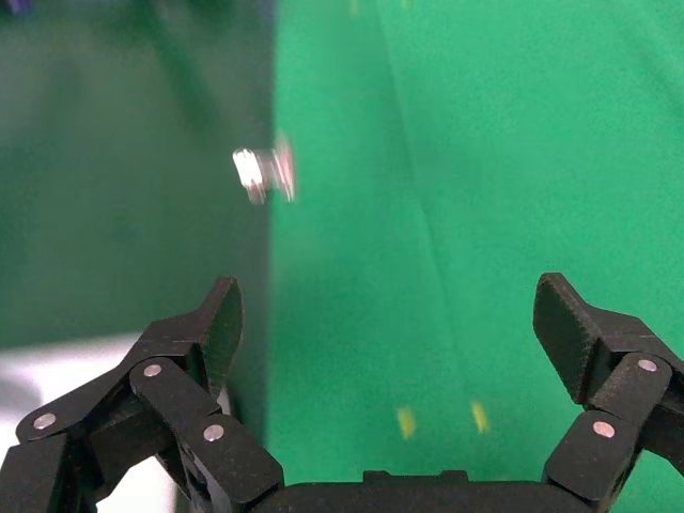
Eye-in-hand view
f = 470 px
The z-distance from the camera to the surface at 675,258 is 0.40 m.
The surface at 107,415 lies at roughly 0.10 m from the camera.
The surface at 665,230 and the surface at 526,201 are 0.13 m apart.
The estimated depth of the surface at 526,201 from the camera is 0.46 m.
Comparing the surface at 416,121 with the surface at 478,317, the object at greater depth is the surface at 416,121.
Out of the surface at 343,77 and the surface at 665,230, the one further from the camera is the surface at 343,77.
